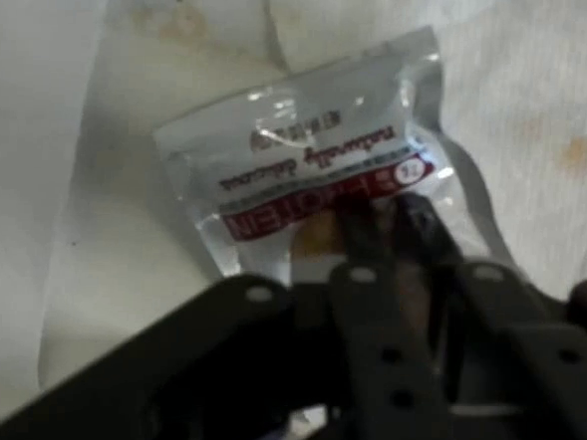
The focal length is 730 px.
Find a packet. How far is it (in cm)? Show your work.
Position in the image: (326, 136)
Edges: (190, 218), (439, 129)
Size in pixels = √((439 - 190)² + (218 - 129)²) = 264 px
Physical size ≈ 6.2 cm
Distance from the camera = focal length · physical size / size in pixels = 730 · 6.2 / 264 = 17.1 cm
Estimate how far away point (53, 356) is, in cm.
22.9
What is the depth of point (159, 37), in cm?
17.0
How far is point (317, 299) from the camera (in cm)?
12.5
